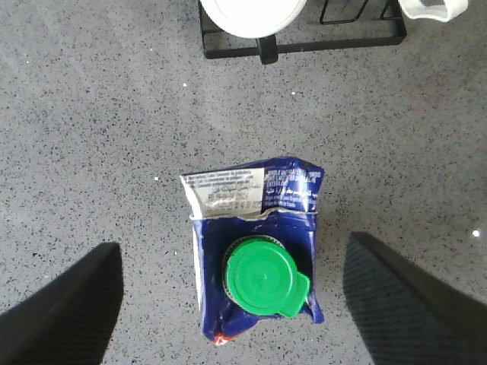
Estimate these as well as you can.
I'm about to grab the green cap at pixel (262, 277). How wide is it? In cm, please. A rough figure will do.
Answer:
4 cm.
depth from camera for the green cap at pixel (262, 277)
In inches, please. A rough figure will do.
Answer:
7 in.
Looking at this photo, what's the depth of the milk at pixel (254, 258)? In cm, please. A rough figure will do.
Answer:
17 cm.
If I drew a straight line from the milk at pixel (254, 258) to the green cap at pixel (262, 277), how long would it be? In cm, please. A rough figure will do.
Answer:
1 cm.
